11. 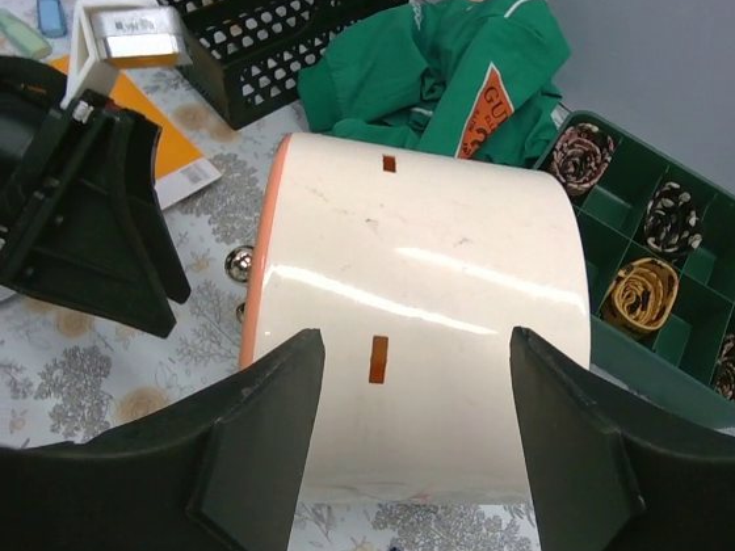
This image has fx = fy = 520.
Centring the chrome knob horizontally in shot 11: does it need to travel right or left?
right

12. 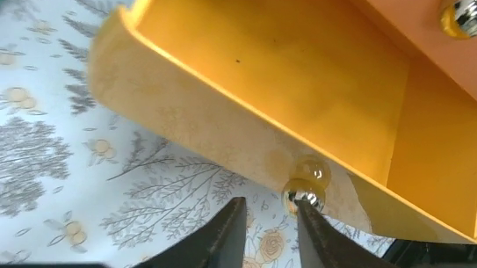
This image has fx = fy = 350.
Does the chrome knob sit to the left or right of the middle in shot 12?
right

